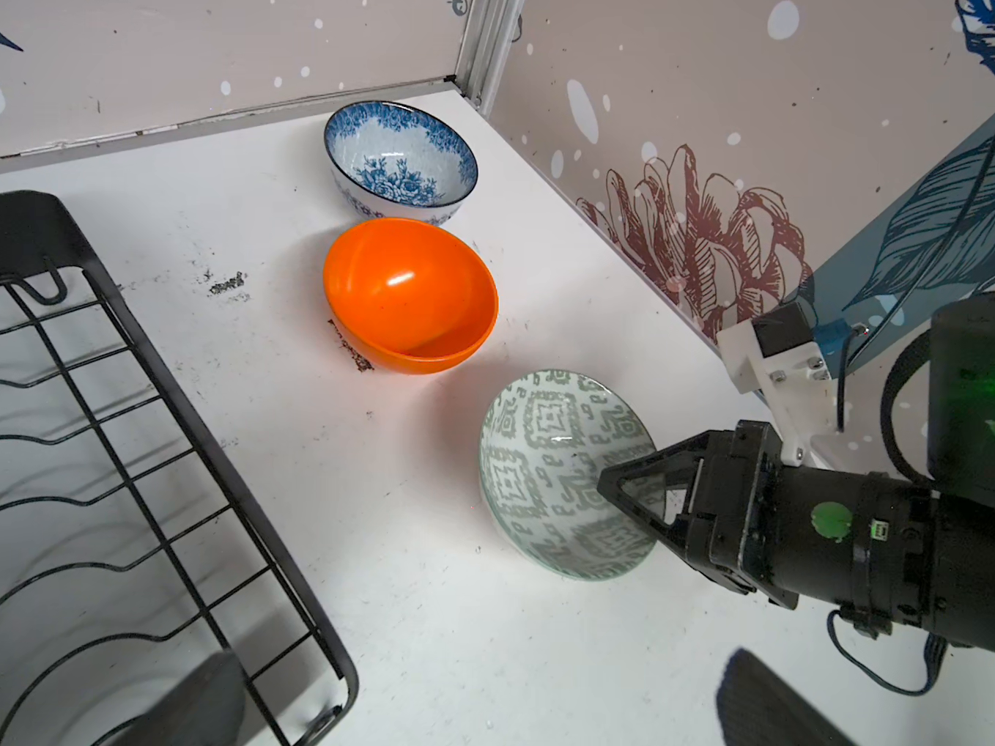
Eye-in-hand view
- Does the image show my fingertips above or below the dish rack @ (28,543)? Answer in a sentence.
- The fingertips appear below the dish rack @ (28,543) in the image.
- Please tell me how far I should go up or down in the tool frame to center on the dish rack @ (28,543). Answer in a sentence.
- The gripper's vertical error to the dish rack @ (28,543), expressed in its own frame, is 79 millimetres down.
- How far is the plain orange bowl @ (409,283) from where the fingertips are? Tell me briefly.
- My estimate: 292 millimetres.
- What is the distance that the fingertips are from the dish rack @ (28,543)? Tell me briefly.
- About 256 millimetres from the dish rack @ (28,543).
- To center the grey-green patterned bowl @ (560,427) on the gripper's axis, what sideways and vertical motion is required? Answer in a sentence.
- Move 57 millimetres to the right and 85 millimetres down.
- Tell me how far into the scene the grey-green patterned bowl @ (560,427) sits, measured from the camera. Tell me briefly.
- Close to 337 millimetres.
